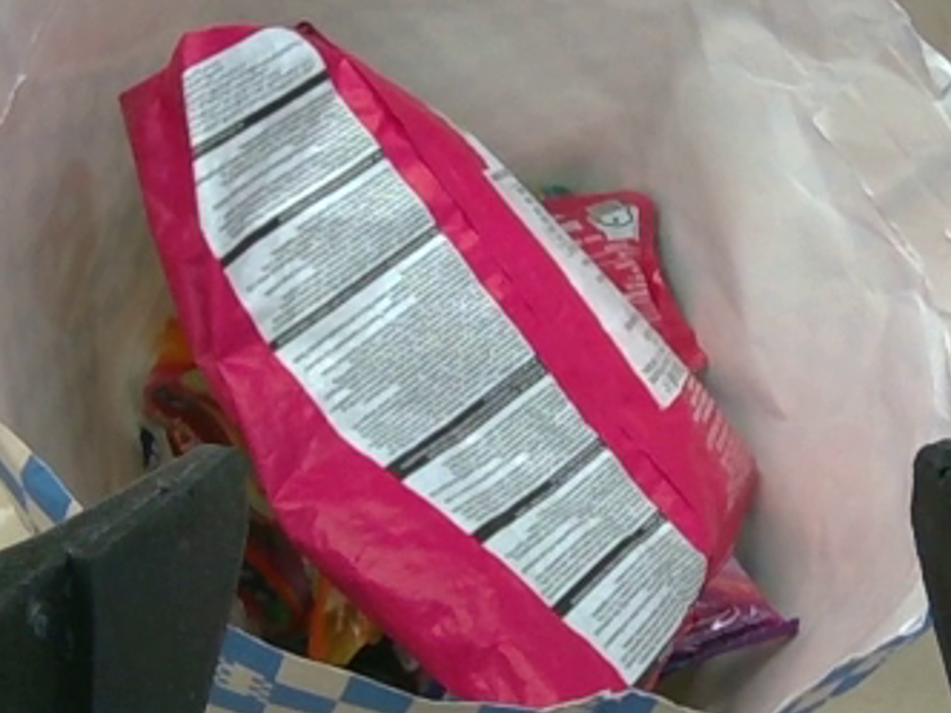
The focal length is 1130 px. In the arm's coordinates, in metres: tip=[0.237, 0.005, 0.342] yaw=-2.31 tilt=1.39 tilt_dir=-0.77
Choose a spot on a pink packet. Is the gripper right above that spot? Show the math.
Pink packet: at (425, 359)
Going straight down, the gripper lands at: (472, 677)
Gap right in the picture: about -0.017 m
Gap up in the picture: about 0.086 m
Picture right, in the arm's axes = (cos(yaw), sin(yaw)) = (cos(-2.31), sin(-2.31)) = (-0.674, -0.739)
Picture up, in the arm's axes = (-sin(yaw), cos(yaw)) = (0.739, -0.674)
Move = gap right * picture right + gap up * picture up = -0.017 * (-0.674, -0.739) + 0.086 * (0.739, -0.674) = (0.075, -0.045) m
New position = tip + move = (0.237, 0.005) + (0.075, -0.045) = (0.312, -0.040) m
Length of the move = sqrt(0.075^2 + (-0.045)^2) = 0.087 m
Lined up (within 0.02 m)? 0.087 >= 0.02, so no
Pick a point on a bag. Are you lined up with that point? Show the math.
Bag: at (855, 187)
Going straight down, the gripper lands at: (472, 677)
Gap right in the picture: about 0.112 m
Gap up in the picture: about 0.153 m
Picture right, in the arm's axes = (cos(yaw), sin(yaw)) = (cos(-2.31), sin(-2.31)) = (-0.674, -0.739)
Picture up, in the arm's axes = (-sin(yaw), cos(yaw)) = (0.739, -0.674)
Move = gap right * picture right + gap up * picture up = 0.112 * (-0.674, -0.739) + 0.153 * (0.739, -0.674) = (0.038, -0.186) m
New position = tip + move = (0.237, 0.005) + (0.038, -0.186) = (0.275, -0.181) m
Length of the move = sqrt(0.038^2 + (-0.186)^2) = 0.190 m
Lined up (within 0.02 m)? 0.190 >= 0.02, so no
